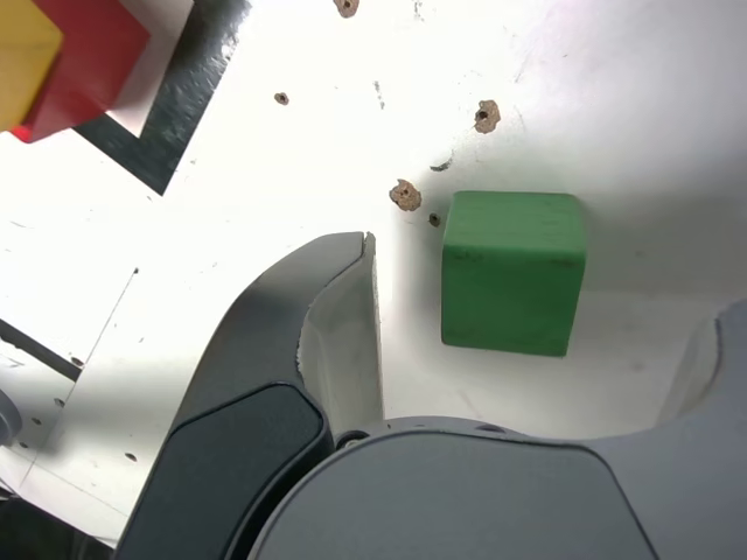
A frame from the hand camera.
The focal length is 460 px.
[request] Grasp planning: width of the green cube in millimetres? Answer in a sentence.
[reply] The green cube is approximately 40 mm in width.
